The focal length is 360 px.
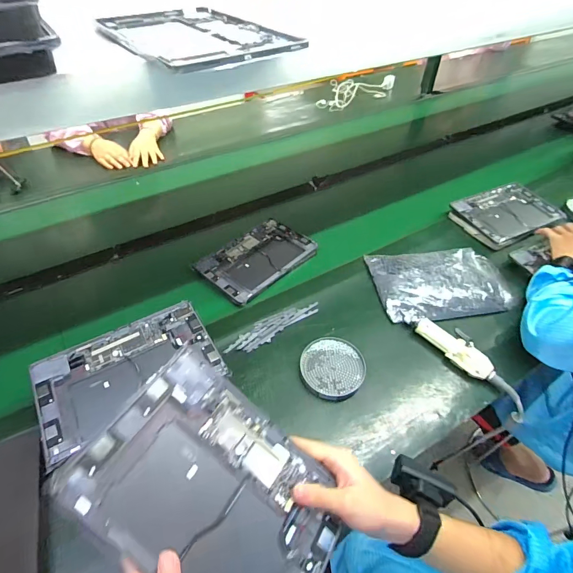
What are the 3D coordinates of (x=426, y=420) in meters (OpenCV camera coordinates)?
(0.230, 0.219, 0.583)

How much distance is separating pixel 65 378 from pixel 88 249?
928 millimetres

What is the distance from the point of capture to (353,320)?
711 millimetres

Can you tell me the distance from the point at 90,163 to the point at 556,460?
1.579m

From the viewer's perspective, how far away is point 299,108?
4.663ft

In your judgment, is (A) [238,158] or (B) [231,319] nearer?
(B) [231,319]

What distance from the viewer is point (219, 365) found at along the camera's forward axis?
1.780 feet

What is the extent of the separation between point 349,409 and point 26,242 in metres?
1.139

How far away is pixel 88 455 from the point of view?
317 millimetres

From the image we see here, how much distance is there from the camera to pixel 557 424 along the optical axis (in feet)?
2.580

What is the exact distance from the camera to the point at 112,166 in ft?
3.493

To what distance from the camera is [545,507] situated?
1009 millimetres

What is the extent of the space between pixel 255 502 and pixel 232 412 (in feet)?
0.298

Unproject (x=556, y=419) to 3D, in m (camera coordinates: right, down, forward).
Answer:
(0.597, 0.293, 0.788)

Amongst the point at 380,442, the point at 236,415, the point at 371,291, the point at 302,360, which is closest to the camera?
the point at 236,415

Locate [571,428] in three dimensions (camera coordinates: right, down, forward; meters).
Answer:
(0.612, 0.305, 0.766)

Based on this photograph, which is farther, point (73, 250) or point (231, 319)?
point (73, 250)

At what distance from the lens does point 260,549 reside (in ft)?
1.147

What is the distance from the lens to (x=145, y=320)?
594 millimetres

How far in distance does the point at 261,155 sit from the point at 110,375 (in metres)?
0.913

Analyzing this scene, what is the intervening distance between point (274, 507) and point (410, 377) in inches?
14.54

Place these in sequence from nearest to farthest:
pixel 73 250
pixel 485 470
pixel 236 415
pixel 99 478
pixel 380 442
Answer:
1. pixel 99 478
2. pixel 236 415
3. pixel 380 442
4. pixel 485 470
5. pixel 73 250
